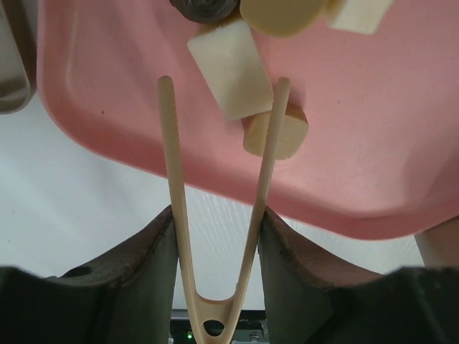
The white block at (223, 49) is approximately 21 mm in width.
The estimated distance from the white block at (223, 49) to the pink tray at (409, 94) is 83 mm.
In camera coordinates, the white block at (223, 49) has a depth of 102 mm.
